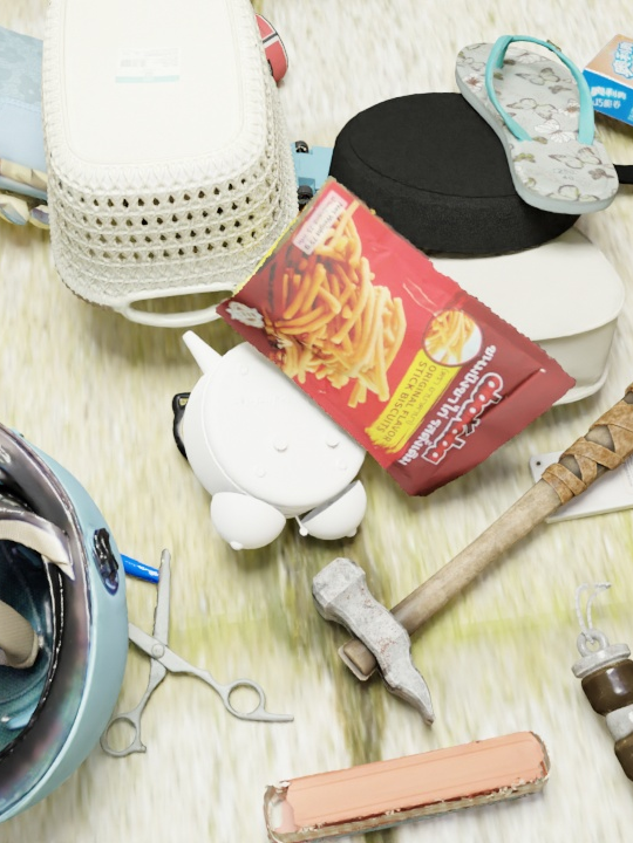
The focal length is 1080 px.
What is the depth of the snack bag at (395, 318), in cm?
71.3
